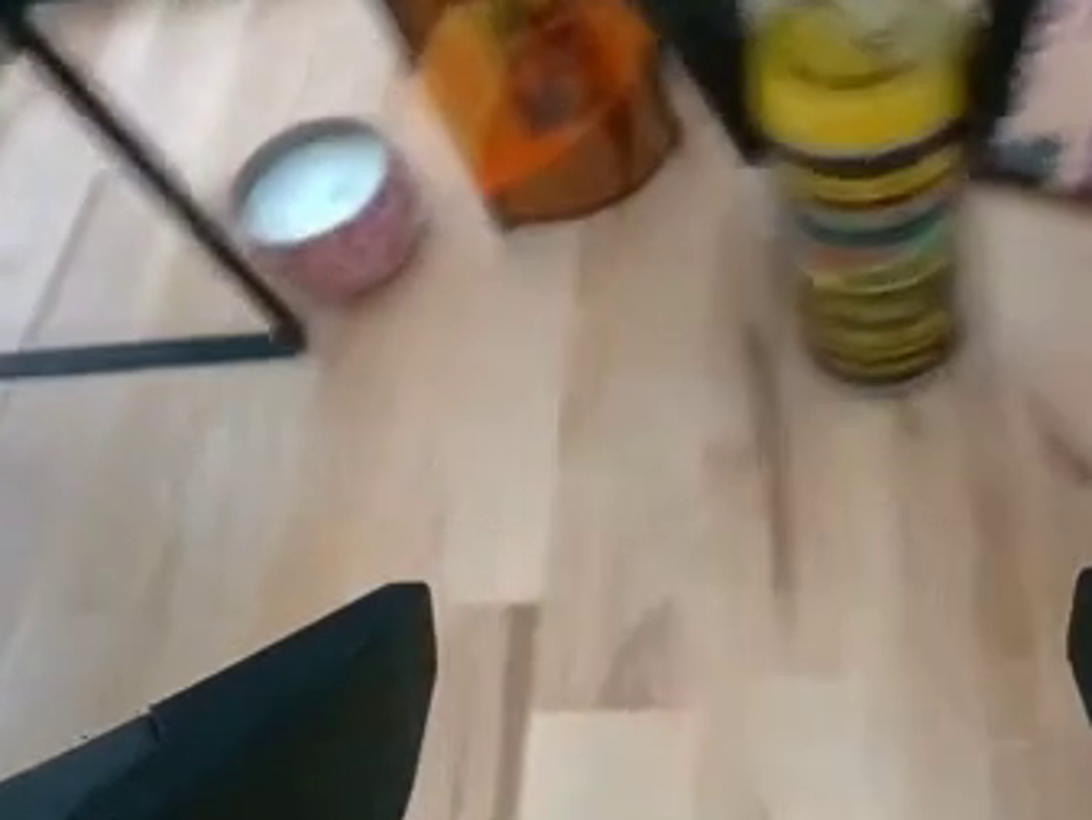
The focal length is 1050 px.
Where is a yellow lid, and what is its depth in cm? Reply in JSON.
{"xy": [857, 53], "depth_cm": 22.2}
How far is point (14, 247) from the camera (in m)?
0.425
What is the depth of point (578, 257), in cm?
36.1
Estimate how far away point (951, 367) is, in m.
0.311
